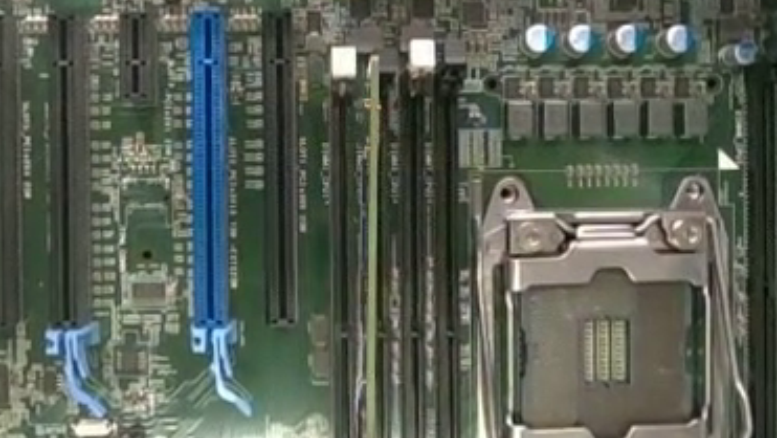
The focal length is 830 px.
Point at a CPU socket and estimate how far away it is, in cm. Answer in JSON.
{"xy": [606, 363], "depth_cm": 24.3}
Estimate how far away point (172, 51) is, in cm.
24.3
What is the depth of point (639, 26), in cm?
24.6
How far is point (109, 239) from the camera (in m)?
0.243
